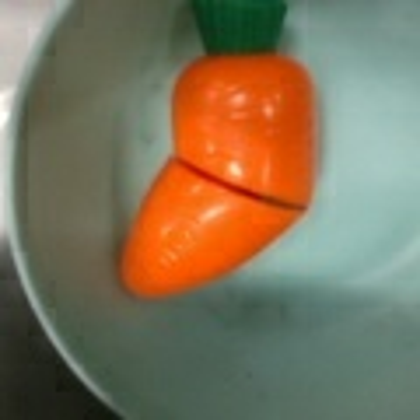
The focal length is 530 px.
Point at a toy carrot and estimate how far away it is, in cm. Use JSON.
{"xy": [239, 173], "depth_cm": 11.6}
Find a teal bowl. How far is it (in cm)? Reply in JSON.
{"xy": [323, 323], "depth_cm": 15.7}
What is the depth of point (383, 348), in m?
0.15
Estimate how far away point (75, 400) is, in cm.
17.2
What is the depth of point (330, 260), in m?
0.16
